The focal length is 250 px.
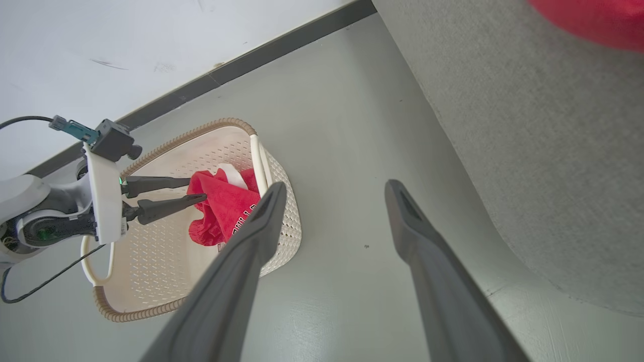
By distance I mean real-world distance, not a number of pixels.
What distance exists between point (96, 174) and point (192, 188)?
0.133m

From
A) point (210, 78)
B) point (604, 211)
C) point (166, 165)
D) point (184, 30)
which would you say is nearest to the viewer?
point (604, 211)

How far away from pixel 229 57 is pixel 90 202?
1.446ft

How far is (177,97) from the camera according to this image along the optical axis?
619mm

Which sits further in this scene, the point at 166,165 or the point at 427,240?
the point at 166,165

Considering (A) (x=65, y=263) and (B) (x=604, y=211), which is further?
(A) (x=65, y=263)

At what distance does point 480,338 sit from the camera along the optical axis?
0.053 m

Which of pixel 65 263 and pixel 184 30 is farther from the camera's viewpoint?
pixel 65 263

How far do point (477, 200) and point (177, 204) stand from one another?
409 mm

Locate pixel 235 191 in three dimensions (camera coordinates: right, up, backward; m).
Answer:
(-0.126, -0.020, -0.366)

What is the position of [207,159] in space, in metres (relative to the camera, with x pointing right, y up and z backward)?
(-0.193, 0.032, -0.422)

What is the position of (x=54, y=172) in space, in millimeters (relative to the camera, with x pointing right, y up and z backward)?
(-847, 17, -756)

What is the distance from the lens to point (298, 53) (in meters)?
0.574

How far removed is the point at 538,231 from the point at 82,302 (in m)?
0.815

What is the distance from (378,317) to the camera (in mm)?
347

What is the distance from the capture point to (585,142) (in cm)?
11.4

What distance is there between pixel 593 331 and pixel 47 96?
1033 mm

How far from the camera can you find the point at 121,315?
0.965ft

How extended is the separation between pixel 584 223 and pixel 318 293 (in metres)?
0.328

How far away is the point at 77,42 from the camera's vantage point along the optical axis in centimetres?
45.1

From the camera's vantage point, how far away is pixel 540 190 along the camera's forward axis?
15.5cm

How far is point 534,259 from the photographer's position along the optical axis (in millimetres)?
202

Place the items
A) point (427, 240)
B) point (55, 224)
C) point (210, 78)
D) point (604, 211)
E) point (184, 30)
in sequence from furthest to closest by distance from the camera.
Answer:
point (210, 78) > point (184, 30) > point (55, 224) > point (604, 211) > point (427, 240)
